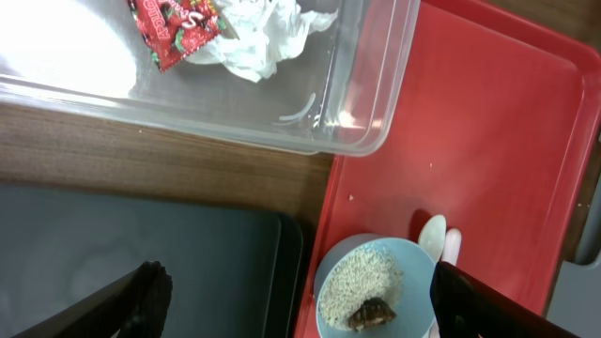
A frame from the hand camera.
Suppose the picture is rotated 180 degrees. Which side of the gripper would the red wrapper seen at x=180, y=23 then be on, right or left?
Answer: Right.
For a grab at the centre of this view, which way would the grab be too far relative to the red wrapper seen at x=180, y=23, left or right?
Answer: Right.
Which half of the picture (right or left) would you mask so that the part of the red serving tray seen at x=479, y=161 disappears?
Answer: Right.
